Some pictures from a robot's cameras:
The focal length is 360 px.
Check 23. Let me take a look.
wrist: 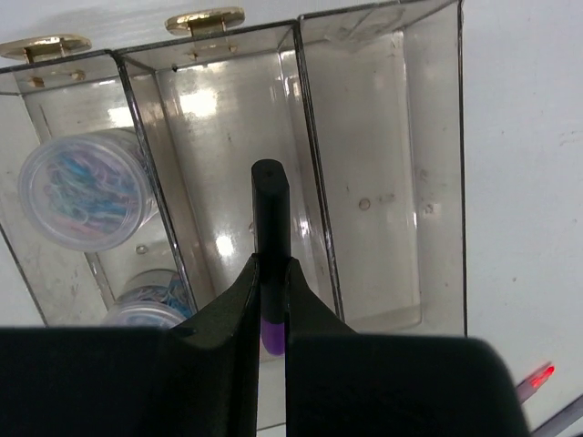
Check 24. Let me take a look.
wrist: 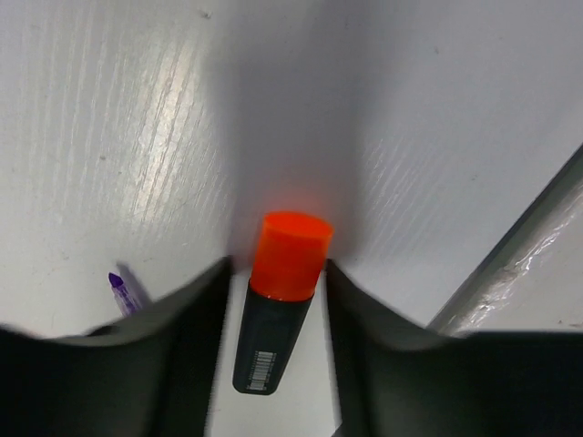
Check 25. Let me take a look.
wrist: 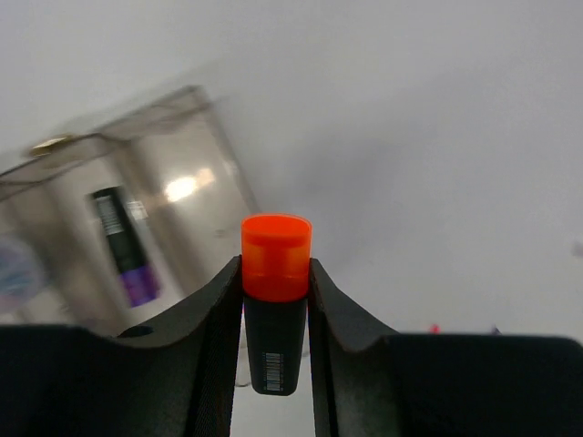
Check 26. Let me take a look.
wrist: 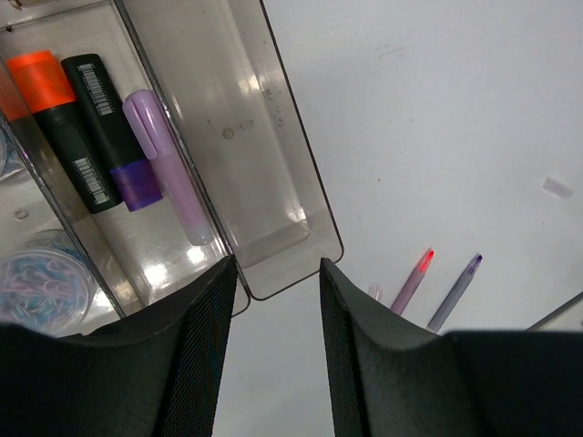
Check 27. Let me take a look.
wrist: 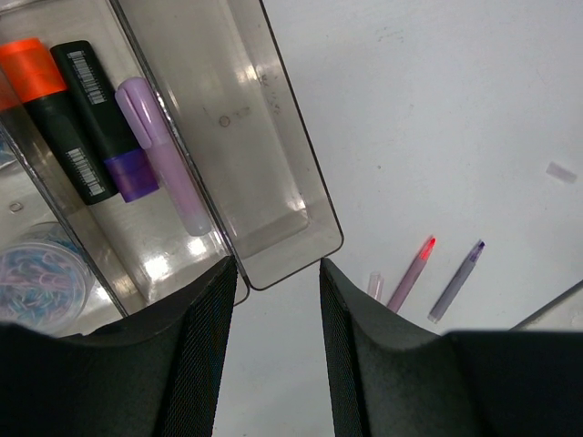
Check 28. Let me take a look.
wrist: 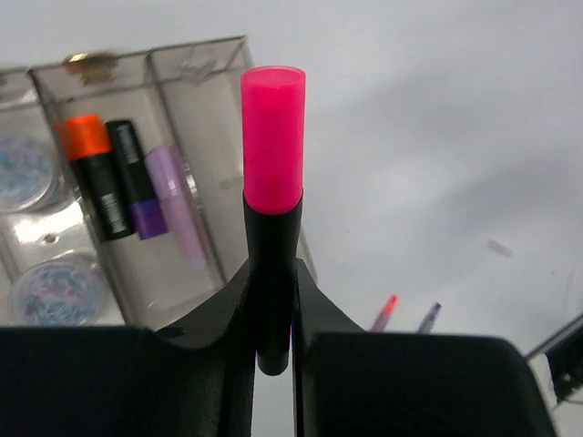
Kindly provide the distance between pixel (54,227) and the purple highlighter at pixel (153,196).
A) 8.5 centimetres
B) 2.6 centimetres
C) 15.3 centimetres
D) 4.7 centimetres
A

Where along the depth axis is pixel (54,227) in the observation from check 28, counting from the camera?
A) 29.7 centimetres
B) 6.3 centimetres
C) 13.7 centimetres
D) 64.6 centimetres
A

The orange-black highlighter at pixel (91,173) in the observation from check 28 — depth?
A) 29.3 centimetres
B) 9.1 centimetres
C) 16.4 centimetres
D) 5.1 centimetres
A

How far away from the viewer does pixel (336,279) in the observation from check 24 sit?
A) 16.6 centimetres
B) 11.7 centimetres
B

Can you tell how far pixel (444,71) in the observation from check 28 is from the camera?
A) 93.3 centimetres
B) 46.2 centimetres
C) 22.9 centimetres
B

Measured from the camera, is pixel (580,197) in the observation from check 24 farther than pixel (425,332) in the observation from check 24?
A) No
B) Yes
B

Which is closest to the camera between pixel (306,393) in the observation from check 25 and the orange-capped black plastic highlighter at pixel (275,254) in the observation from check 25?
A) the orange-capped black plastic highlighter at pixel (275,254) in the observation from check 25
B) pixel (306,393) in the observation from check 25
A

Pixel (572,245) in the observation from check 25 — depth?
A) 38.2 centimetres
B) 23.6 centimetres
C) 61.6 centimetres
A

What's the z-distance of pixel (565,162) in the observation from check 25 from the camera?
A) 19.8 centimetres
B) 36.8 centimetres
B

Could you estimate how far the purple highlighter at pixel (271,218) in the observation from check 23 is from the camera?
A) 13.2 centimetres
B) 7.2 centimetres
A

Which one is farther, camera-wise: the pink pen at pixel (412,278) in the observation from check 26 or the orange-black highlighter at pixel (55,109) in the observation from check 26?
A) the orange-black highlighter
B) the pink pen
B

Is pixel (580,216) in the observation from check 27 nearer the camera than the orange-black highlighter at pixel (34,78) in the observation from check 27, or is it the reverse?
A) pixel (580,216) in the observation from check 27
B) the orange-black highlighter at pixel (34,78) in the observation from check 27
B

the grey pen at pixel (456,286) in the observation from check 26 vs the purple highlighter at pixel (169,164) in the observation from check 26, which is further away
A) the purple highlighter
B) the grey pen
B

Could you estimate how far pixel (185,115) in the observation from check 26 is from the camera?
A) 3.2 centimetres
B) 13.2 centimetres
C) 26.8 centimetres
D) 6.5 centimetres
C

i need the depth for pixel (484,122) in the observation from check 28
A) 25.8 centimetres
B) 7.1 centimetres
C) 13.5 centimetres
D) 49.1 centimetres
D

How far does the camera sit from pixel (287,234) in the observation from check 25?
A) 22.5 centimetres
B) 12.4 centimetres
B

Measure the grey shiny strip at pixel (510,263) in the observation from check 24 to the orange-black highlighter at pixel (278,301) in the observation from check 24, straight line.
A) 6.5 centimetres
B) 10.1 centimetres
B

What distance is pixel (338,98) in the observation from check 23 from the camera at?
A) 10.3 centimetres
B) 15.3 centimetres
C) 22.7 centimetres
C

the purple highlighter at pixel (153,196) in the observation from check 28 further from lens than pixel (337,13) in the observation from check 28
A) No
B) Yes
A

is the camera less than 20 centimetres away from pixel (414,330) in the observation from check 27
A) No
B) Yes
B

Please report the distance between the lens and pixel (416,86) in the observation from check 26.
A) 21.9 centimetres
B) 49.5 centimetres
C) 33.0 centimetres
C

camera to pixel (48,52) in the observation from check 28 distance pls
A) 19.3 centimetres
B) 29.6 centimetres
B

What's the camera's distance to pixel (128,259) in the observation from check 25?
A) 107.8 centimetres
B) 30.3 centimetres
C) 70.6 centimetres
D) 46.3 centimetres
B

